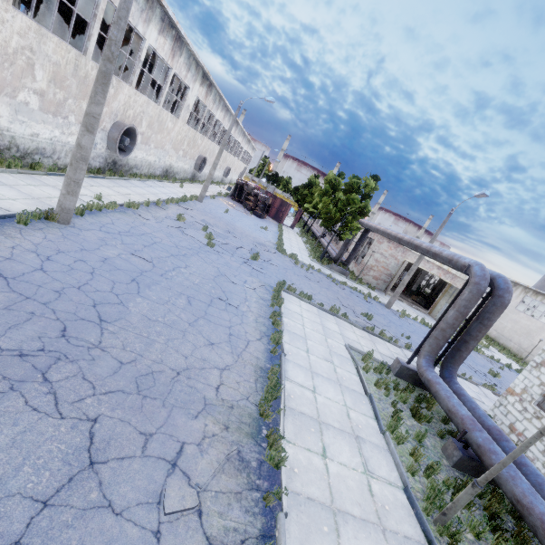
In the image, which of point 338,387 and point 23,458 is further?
point 338,387

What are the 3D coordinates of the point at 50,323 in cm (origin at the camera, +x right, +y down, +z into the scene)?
(-437, 101, 579)

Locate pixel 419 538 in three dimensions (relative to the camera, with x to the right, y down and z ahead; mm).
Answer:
(2729, 4919, 5279)

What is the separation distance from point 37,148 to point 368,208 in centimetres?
2347

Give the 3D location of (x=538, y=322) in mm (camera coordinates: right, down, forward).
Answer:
(30641, 5790, 32738)

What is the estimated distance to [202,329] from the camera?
8077mm

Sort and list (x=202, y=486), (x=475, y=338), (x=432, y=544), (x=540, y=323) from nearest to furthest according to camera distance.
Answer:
(x=202, y=486) → (x=432, y=544) → (x=475, y=338) → (x=540, y=323)

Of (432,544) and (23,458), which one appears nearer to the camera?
(23,458)

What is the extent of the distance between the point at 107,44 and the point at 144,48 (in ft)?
35.3

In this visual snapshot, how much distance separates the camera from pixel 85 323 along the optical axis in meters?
6.23

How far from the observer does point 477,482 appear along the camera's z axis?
209 inches

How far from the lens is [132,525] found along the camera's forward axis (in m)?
3.56

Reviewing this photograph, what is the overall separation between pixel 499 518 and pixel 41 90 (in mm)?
20075

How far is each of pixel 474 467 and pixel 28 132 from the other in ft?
64.9

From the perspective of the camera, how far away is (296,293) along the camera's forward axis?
15.1 metres

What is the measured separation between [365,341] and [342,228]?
1474 centimetres

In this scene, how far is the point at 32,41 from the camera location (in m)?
10.8

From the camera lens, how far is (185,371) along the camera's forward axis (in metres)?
6.33

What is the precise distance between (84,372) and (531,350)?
38996mm

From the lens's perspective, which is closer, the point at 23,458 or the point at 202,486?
the point at 23,458

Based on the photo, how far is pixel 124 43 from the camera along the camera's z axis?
19577 mm

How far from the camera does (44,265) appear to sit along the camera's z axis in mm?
7365

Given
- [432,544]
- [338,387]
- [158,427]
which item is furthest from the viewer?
[338,387]
